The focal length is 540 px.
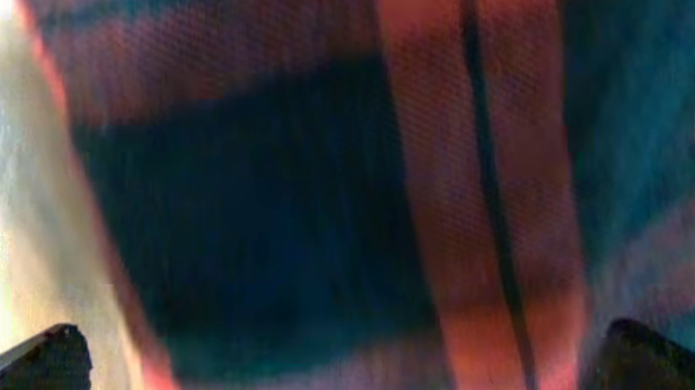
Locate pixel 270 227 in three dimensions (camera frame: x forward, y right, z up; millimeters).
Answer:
(93, -13, -5)

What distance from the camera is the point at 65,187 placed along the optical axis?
0.11 meters

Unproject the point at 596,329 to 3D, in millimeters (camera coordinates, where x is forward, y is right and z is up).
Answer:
(112, 50, -27)

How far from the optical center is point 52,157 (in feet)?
0.34

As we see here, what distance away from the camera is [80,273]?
0.12m

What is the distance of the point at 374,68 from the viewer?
86 mm

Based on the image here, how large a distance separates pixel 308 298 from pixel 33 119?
6.2 centimetres

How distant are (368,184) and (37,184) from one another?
6.7cm

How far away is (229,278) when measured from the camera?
3.81 inches

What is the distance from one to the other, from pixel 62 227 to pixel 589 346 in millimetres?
112

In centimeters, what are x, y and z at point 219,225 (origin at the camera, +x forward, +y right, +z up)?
(9.3, -2.2, -0.5)

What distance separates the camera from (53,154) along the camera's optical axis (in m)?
0.10

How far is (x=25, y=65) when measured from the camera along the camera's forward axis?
0.09 m

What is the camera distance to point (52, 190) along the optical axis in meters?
0.11

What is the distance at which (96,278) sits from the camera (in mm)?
121
